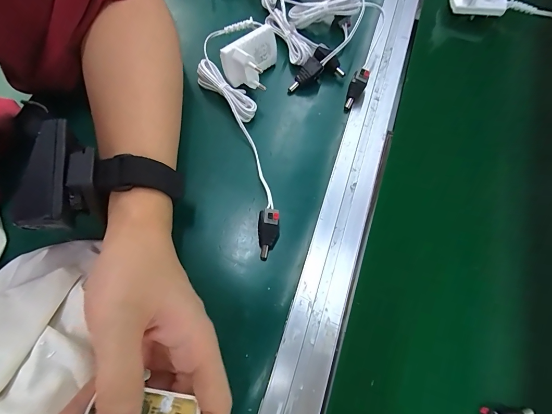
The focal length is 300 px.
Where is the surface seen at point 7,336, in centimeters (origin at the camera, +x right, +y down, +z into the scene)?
(-16.2, 7.8, 18.0)

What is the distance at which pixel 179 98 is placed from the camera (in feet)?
0.85

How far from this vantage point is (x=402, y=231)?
0.78 m

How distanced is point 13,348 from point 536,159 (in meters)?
0.74

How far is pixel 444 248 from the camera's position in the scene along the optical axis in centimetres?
73.8

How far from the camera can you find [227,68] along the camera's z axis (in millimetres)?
289

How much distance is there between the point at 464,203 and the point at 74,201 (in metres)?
0.72

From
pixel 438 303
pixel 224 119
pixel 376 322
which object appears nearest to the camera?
pixel 224 119

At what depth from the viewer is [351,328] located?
0.90 m

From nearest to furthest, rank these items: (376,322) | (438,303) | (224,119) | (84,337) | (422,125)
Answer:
(84,337)
(224,119)
(422,125)
(438,303)
(376,322)

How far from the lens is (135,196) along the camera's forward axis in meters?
0.20

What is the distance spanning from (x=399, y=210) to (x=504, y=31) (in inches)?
17.81

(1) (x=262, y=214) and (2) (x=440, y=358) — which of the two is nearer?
(1) (x=262, y=214)

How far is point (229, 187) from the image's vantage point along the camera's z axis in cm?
27.2

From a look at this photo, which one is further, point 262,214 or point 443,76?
point 443,76

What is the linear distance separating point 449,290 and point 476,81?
1.736 ft

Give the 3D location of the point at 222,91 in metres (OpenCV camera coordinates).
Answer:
(-0.052, -0.111, 0.287)

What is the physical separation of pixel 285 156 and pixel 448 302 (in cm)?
72.7

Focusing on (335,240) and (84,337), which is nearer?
(84,337)

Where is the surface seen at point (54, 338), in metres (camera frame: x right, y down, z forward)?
(-0.141, 0.084, 0.190)

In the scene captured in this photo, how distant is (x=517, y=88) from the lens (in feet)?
1.48

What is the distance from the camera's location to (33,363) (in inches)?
7.18

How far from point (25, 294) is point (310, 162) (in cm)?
23.5
